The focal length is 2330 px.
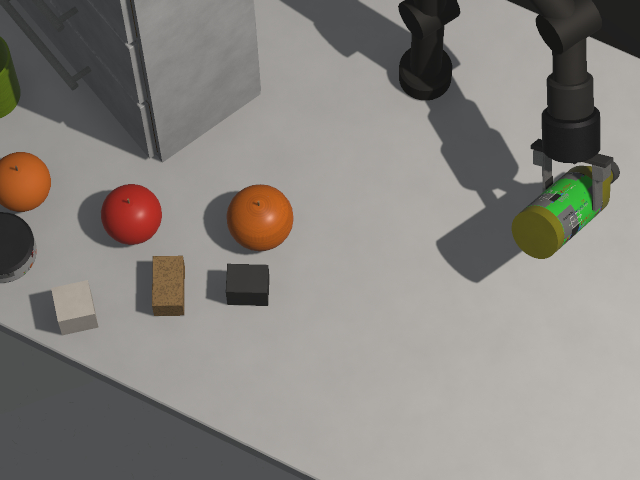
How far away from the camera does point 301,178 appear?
2.953 meters

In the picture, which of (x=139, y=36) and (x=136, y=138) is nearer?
(x=139, y=36)

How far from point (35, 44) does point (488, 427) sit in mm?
747

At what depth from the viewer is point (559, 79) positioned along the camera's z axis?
8.816ft

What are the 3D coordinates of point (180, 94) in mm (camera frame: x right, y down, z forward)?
(-171, -178, 2845)

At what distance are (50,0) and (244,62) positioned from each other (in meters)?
0.253

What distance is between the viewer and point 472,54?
3.021 meters

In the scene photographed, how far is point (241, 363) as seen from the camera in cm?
285.4

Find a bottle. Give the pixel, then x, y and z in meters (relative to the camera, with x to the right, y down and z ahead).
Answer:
(559,212), at (0.280, -0.032, 2.719)

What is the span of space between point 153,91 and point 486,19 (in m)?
0.500

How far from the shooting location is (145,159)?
296.7 cm

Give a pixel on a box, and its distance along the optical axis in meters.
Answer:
(168, 286), 2.858 meters

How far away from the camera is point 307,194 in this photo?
2944 millimetres

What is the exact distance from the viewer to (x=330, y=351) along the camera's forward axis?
2.859m

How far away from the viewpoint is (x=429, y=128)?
2.979 m

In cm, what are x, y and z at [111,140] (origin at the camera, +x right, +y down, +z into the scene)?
(-26.7, -12.7, 297.8)

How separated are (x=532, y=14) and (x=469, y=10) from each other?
0.271ft

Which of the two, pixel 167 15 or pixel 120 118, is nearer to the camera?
pixel 167 15
